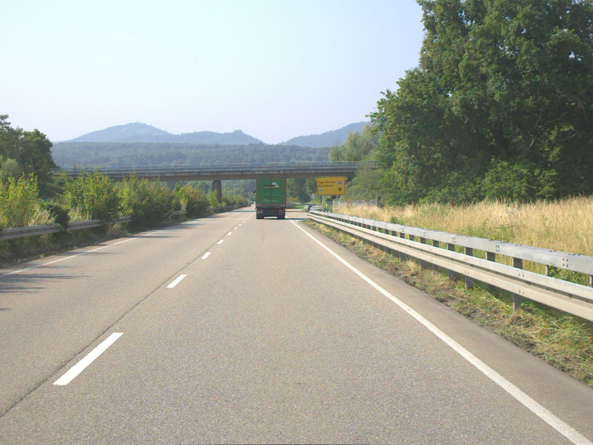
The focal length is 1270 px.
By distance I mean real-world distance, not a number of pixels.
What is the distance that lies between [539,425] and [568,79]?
235 ft

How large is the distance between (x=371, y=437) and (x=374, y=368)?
3.46 metres

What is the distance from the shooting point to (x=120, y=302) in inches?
761

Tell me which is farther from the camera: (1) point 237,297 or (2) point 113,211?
(2) point 113,211

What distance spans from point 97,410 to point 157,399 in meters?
0.69

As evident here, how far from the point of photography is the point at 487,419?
9140 millimetres

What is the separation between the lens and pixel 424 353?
13.1 metres

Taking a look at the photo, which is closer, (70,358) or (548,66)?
(70,358)

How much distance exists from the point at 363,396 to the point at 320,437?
1768 millimetres

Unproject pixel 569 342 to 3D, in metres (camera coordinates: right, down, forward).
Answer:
(2.90, 1.26, 13.55)

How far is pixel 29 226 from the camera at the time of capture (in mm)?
36679

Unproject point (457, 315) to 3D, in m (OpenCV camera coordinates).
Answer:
(2.22, 1.27, 17.52)

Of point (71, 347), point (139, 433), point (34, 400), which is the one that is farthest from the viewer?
point (71, 347)

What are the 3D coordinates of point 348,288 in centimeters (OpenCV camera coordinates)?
(93, 118, 2286)

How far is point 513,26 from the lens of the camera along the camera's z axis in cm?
7962

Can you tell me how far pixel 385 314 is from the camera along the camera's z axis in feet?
57.8

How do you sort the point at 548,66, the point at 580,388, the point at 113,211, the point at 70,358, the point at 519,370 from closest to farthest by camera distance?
the point at 580,388, the point at 519,370, the point at 70,358, the point at 113,211, the point at 548,66

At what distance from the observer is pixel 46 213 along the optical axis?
37339 millimetres

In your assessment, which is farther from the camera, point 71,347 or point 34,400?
point 71,347

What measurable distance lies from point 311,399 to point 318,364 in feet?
7.09

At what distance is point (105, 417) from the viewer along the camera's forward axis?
29.7ft

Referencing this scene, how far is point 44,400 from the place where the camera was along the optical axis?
9910 millimetres

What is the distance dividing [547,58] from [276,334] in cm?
6516
